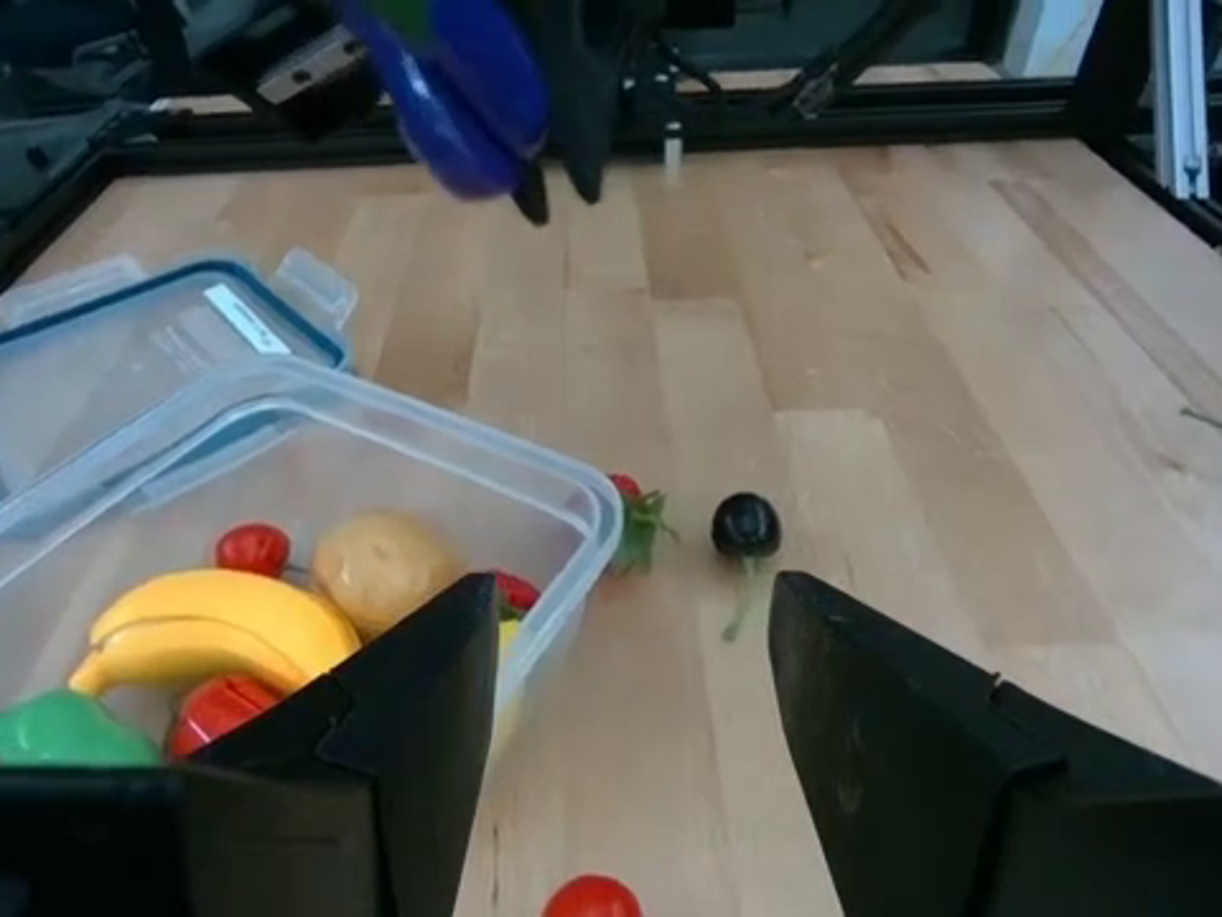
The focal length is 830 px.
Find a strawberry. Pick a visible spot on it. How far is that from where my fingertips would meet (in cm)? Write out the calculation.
Where the fingertips would meet: at (641, 611), depth ≈ 11.0 cm
Strawberry: at (645, 500), depth ≈ 29.9 cm
Forward = object depth - fingertip depth = 29.9 - 11.0 = 18.9 cm
Right of the fingertips ≈ 1.9 cm
Down from the fingertips ≈ -0.7 cm
Distance = √(forward² + right² + down²) = √(18.9² + 1.9² + (-0.7)²) = 19.0 cm
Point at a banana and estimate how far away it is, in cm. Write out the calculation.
Pixel: (210, 622)
Edge pixels: (89, 632), (351, 629)
Apparent size = √((351 - 89)² + (632 - 629)²) = 262 px
Physical size ≈ 8.7 cm
Distance from the camera = focal length × physical size / apparent size = 830 × 8.7 / 262 = 27.6 cm
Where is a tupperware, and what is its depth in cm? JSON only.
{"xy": [34, 385], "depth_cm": 40.2}
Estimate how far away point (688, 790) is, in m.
0.24
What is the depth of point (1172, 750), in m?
0.25
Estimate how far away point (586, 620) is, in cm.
29.1
